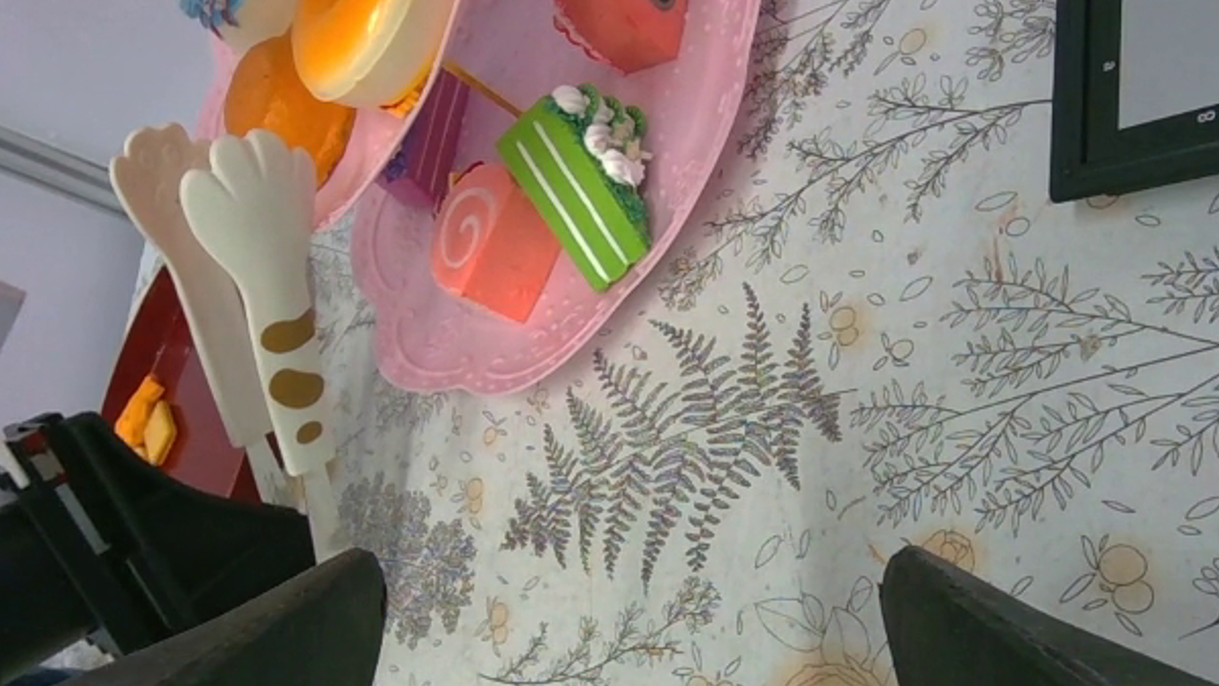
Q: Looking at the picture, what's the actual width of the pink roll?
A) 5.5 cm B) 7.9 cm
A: A) 5.5 cm
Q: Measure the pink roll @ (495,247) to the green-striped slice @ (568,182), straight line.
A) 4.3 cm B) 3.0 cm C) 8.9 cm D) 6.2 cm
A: A) 4.3 cm
